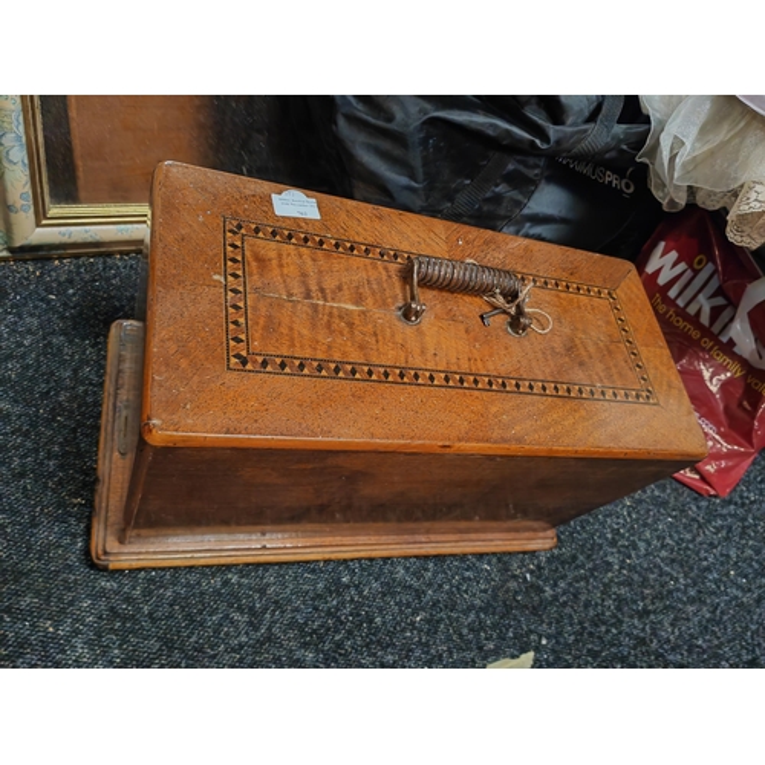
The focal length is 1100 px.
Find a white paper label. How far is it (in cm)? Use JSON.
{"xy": [296, 205], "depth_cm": 92.2}
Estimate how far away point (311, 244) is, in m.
0.90
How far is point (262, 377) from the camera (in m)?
0.82
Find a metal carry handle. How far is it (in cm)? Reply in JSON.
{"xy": [473, 285], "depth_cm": 92.5}
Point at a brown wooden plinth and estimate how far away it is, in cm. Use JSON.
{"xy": [251, 537], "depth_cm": 96.2}
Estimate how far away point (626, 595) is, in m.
1.10
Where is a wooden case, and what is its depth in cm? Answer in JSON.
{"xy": [367, 387], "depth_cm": 84.7}
